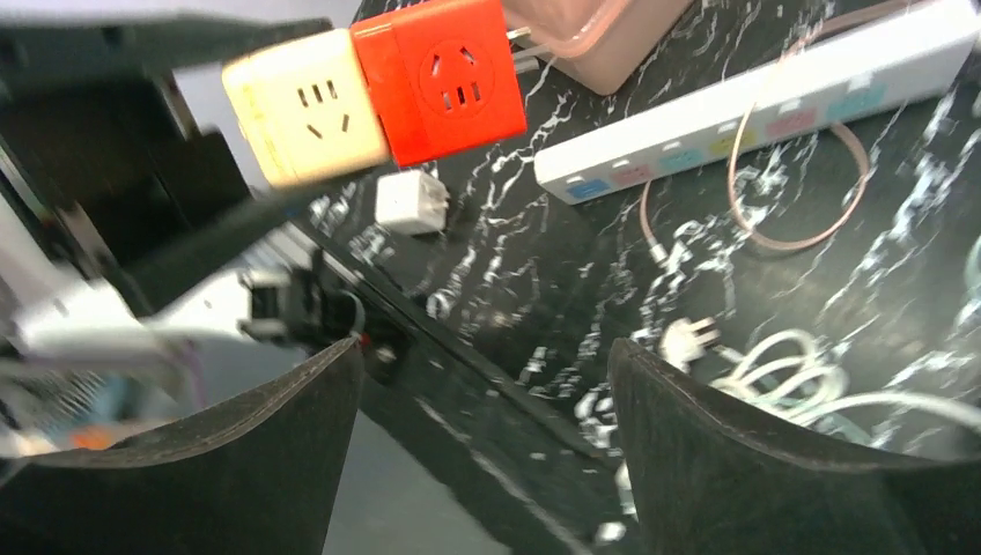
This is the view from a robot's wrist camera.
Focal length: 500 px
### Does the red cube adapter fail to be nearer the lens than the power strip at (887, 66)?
No.

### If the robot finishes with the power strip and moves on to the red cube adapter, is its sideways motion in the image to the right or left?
Left.

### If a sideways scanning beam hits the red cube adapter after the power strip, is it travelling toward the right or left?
Left.

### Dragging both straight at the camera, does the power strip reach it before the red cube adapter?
No.

